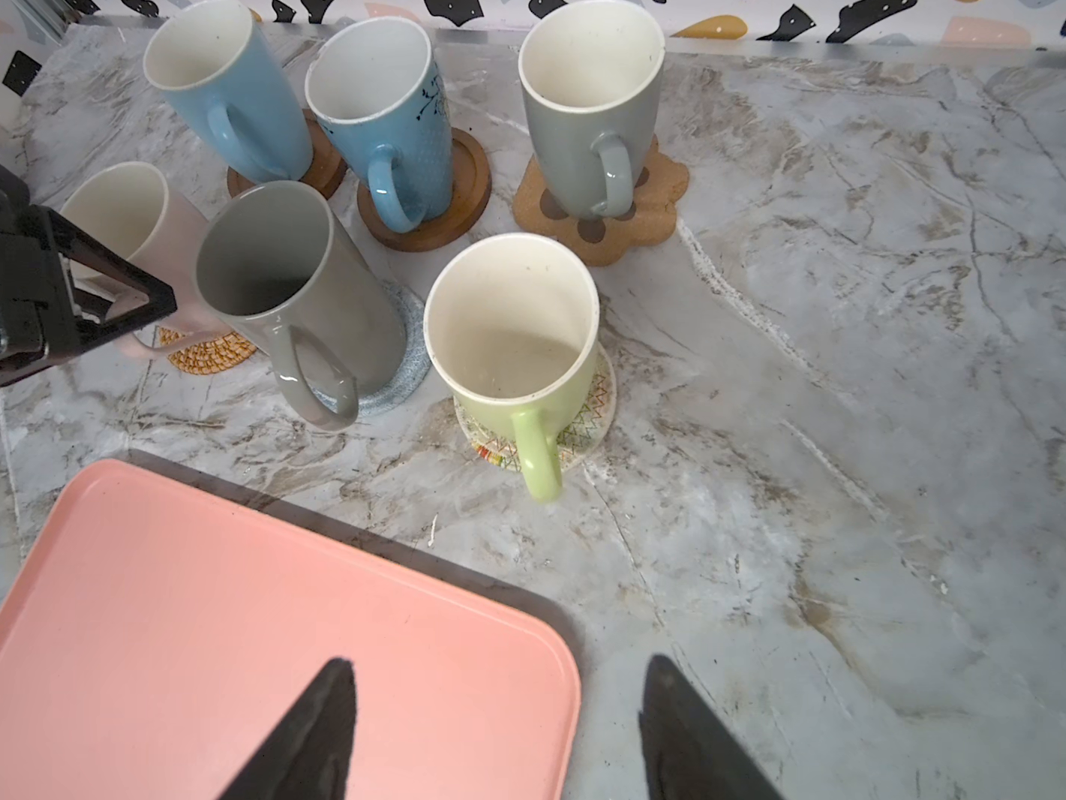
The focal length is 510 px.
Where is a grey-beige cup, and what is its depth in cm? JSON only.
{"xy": [250, 263], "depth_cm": 29.7}
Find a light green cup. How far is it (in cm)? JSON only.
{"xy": [501, 276], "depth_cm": 27.0}
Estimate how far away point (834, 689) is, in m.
0.25
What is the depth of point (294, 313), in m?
0.25
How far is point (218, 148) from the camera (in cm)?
37.6
